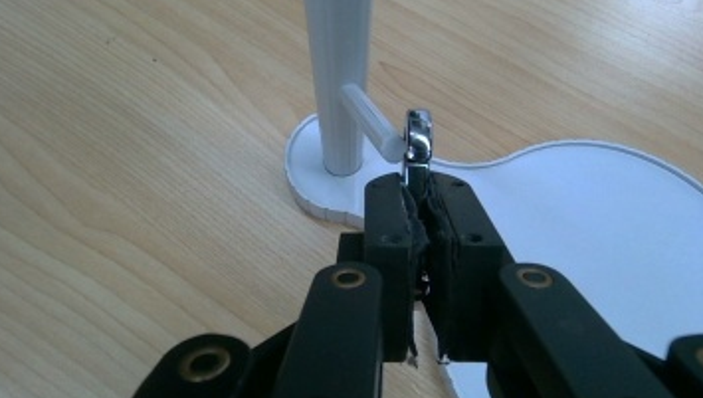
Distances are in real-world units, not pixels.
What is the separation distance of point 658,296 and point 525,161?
87 mm

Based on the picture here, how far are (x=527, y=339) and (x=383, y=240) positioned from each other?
0.03 meters

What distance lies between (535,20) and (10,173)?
0.31 metres

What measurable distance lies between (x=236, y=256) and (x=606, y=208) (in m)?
0.18

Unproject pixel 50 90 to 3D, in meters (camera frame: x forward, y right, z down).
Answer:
(0.247, -0.167, -0.061)

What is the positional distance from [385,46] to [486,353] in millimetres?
217

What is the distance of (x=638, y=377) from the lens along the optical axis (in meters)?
0.05

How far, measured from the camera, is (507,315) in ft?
0.22

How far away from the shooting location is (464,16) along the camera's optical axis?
0.879 feet

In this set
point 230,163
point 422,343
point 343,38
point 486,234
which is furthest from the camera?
point 230,163

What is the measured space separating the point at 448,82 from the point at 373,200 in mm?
173

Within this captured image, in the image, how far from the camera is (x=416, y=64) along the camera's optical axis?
0.834ft

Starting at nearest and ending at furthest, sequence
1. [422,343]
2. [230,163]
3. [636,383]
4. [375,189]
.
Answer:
[636,383] → [375,189] → [422,343] → [230,163]

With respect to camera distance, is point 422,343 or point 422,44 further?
point 422,44

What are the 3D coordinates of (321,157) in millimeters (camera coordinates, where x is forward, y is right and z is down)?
(217, -14, -21)

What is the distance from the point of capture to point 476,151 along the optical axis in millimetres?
233

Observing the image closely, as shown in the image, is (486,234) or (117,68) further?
(117,68)

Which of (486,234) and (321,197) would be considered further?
(321,197)

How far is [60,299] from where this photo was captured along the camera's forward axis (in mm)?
206

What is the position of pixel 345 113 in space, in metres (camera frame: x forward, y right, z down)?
(0.176, -0.002, -0.035)

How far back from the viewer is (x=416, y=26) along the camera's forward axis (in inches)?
10.42

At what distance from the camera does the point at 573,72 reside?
25.3 centimetres

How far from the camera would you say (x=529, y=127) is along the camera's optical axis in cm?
23.9
